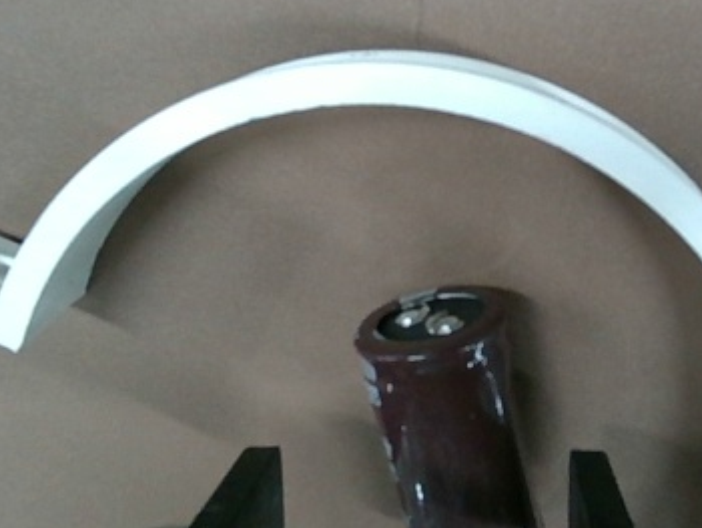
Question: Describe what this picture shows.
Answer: A dark brown cylindrical capacitor with two metal terminals lies near a white curved arch on a brown surface, with two black gripper fingers at the bottom edge.

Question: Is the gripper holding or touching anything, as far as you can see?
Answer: Nothing that can be seen

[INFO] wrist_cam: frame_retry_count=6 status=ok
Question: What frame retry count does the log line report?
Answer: 6 retries

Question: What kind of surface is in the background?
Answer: It is a plain, matte brown surface.

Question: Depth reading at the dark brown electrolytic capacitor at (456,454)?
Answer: Approximately 0.146 meters.

